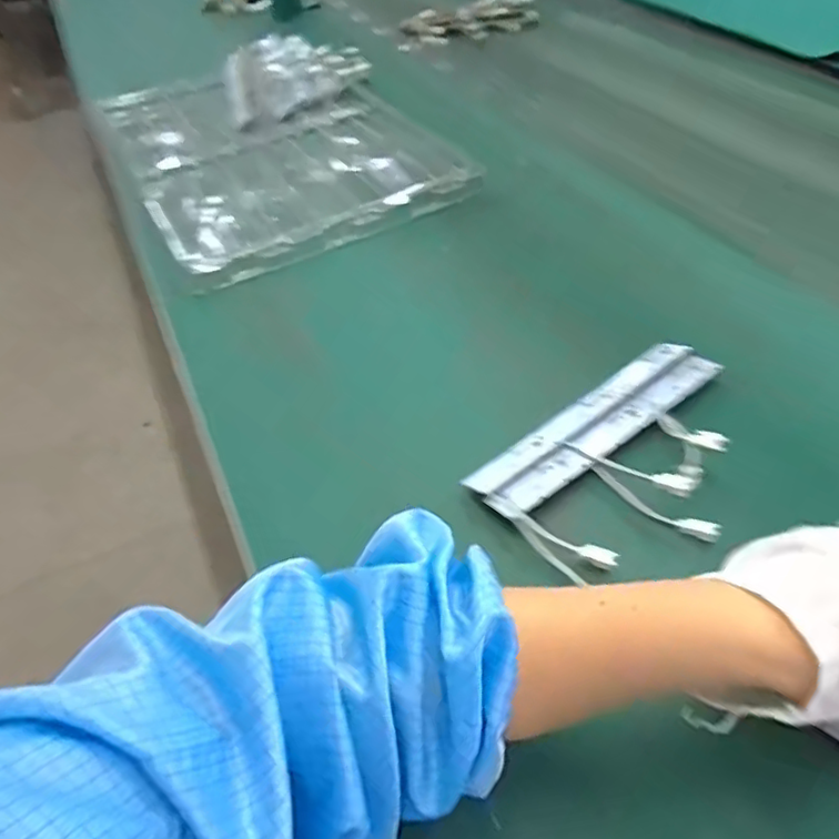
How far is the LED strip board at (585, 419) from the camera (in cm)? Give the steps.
Edges: (473, 490), (682, 345)
True size ≈ 17.1 cm
Size in pixels = √((682 - 473)² + (490 - 345)²) = 254 px
Focal length ≈ 670 px
Depth = focal length · true size / size in pixels = 670 · 17.1 / 254 = 45.1 cm
